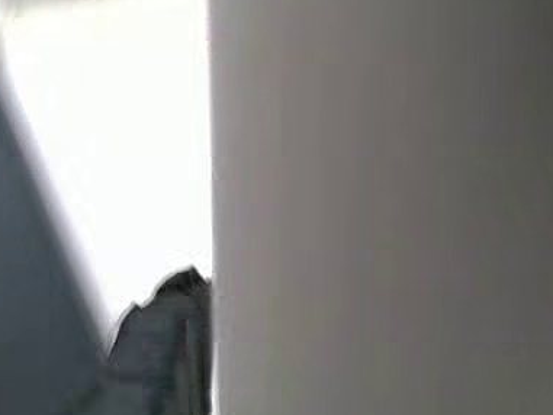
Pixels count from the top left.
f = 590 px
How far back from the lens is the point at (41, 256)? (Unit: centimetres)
24.6 cm
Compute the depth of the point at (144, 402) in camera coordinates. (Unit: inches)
2.5 in
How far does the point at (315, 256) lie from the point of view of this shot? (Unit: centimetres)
4.9 cm
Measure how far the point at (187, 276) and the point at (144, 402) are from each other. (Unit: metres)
0.025 m
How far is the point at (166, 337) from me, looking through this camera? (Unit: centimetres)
7.3 cm
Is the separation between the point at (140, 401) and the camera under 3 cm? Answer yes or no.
no
